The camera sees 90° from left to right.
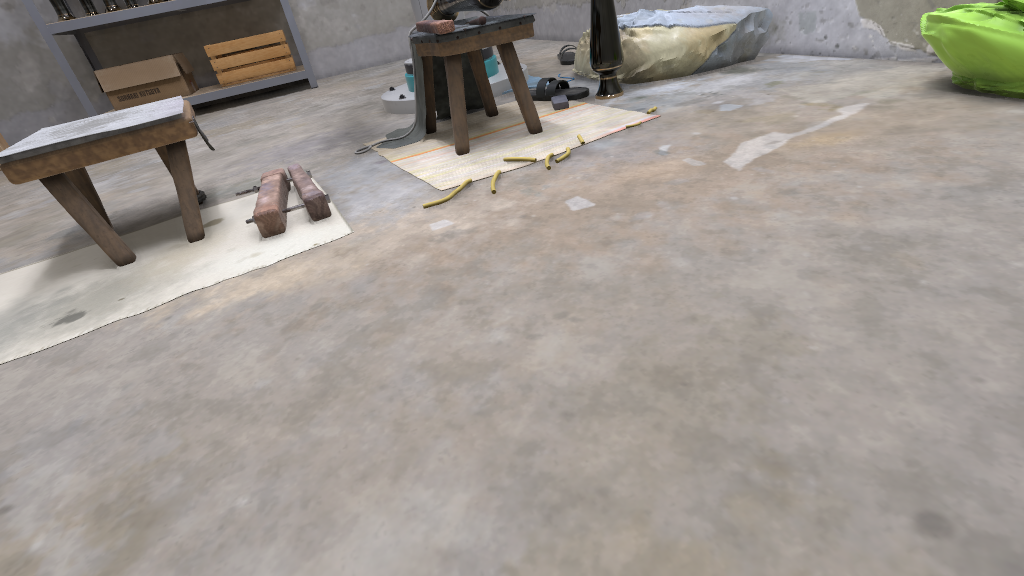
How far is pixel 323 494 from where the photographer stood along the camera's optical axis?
1.346 feet

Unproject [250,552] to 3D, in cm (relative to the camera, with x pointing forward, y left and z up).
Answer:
(37.6, 19.0, -19.3)

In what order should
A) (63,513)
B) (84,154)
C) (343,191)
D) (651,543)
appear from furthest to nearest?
(343,191), (84,154), (63,513), (651,543)

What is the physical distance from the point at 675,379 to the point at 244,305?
0.59 metres

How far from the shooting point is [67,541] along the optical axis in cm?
41.6

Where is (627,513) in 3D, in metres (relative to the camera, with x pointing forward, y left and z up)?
(0.349, -0.078, -0.152)

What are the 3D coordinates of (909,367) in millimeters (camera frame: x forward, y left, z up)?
(414, -318, -64)

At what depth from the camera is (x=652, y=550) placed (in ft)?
1.07

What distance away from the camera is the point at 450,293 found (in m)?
0.65

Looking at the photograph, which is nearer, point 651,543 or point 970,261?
point 651,543

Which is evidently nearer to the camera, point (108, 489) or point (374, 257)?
point (108, 489)

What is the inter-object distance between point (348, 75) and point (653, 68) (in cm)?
230.1

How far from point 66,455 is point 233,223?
0.62 meters

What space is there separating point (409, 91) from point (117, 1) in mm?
2151

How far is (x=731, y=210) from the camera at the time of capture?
2.309 ft

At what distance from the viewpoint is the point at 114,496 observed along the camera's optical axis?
1.476 feet

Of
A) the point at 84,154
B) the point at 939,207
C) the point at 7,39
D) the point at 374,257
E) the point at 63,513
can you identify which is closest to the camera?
the point at 63,513

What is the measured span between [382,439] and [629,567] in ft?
0.76

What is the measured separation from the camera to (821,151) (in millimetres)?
823

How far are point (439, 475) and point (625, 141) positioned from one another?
833mm

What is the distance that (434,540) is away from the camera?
358 mm

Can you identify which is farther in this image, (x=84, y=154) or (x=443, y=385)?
(x=84, y=154)

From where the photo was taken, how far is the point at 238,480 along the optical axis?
440 mm
